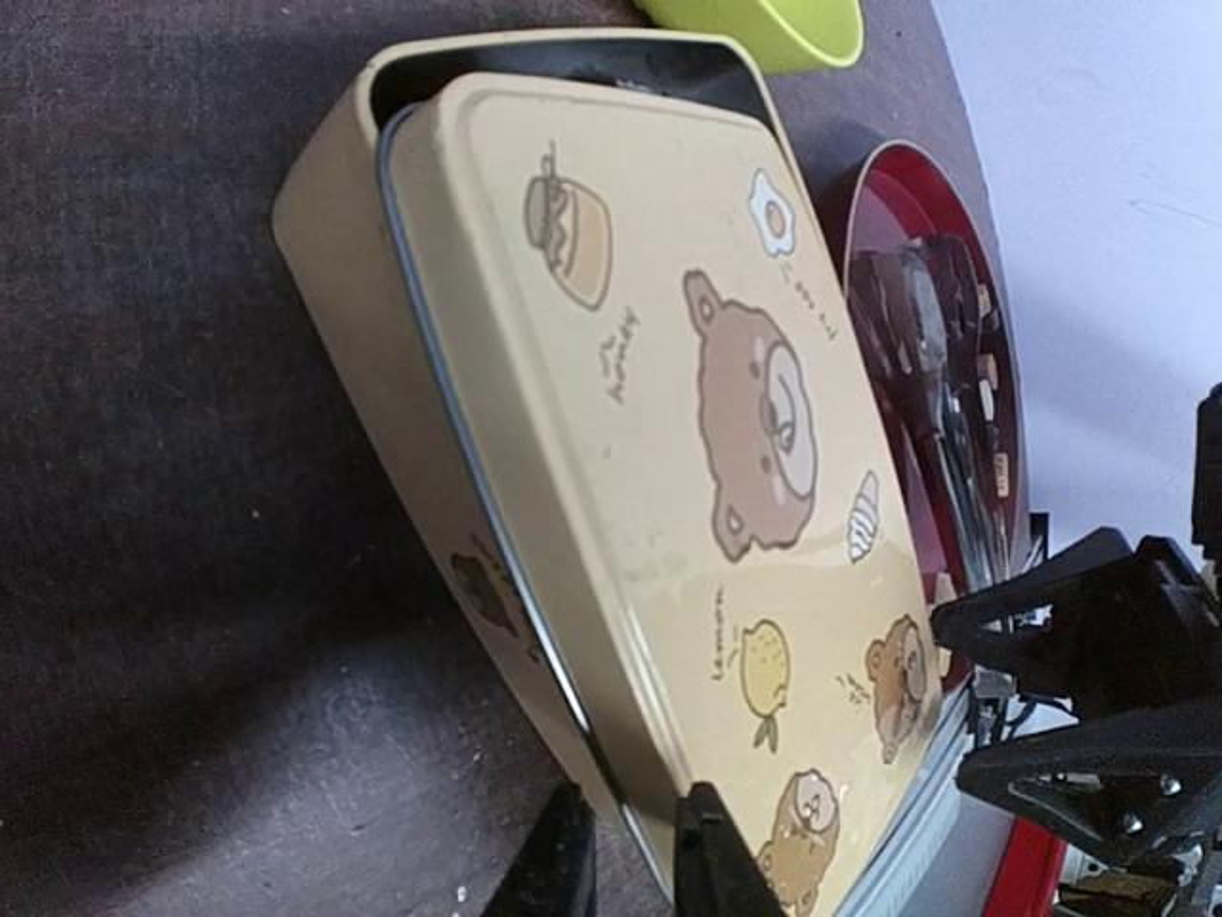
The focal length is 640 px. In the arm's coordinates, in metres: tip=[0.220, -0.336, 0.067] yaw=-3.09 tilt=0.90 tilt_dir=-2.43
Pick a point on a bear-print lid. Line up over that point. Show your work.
Bear-print lid: at (617, 266)
Where the gripper would land: (619, 803)
Offset right in the image ≈ -0.008 m
Offset up in the image ≈ 0.085 m
Image right, in the arm's axes = (cos(yaw), sin(yaw)) = (cos(-3.09), sin(-3.09)) = (-0.999, -0.052)
Image up, in the arm's axes = (-sin(yaw), cos(yaw)) = (0.052, -0.999)
Move = offset right × image right + offset up × image up = -0.008 × (-0.999, -0.052) + 0.085 × (0.052, -0.999) = (0.012, -0.084) m
Goal = tip + move = (0.220, -0.336) + (0.012, -0.084) = (0.232, -0.420) m
Distance to move = √(0.012² + (-0.084)²) = 0.085 m
Lined up to begin with (within 0.02 m)? 0.085 ≥ 0.02, so no
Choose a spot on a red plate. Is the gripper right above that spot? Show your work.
Red plate: at (898, 199)
Where the gripper would land: (619, 803)
Offset right in the image ≈ 0.261 m
Offset up in the image ≈ 0.232 m
Image right, in the arm's axes = (cos(yaw), sin(yaw)) = (cos(-3.09), sin(-3.09)) = (-0.999, -0.052)
Image up, in the arm's axes = (-sin(yaw), cos(yaw)) = (0.052, -0.999)
Move = offset right × image right + offset up × image up = 0.261 × (-0.999, -0.052) + 0.232 × (0.052, -0.999) = (-0.249, -0.245) m
Goal = tip + move = (0.220, -0.336) + (-0.249, -0.245) = (-0.029, -0.581) m
Distance to move = √((-0.249)² + (-0.245)²) = 0.349 m
Lined up (within 0.02 m)? 0.349 ≥ 0.02, so no
